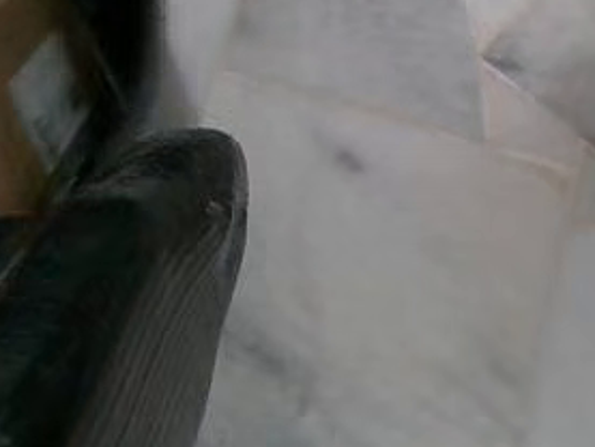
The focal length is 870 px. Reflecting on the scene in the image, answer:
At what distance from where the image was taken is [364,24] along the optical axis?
742 mm

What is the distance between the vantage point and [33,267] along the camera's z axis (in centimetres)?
6.9

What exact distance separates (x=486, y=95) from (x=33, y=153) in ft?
1.240

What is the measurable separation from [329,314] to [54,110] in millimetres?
271

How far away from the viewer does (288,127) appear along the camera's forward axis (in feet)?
2.396

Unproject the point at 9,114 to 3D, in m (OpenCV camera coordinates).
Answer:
(-0.161, -0.063, 0.509)

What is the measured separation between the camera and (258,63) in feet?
2.431

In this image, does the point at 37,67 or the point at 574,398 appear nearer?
the point at 37,67

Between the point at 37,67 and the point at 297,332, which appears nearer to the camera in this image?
the point at 37,67

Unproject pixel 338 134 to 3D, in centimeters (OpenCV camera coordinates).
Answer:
(3.5, -7.5, 72.8)

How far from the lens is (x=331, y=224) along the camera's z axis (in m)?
0.716

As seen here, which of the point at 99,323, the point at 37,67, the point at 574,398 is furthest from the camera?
the point at 574,398

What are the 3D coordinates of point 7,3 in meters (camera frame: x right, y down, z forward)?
(-0.169, -0.130, 0.519)

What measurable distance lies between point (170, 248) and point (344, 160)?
2.145 feet

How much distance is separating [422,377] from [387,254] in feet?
0.323

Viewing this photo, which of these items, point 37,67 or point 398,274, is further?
point 398,274

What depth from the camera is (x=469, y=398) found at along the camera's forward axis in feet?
2.258

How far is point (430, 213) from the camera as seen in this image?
71.3 cm

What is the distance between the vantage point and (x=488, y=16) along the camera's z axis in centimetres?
73.9

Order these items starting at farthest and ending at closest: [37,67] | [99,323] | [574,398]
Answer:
[574,398] → [37,67] → [99,323]

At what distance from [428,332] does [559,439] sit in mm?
129

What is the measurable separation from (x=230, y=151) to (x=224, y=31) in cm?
66.8

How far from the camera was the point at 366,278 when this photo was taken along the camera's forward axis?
2.321 ft
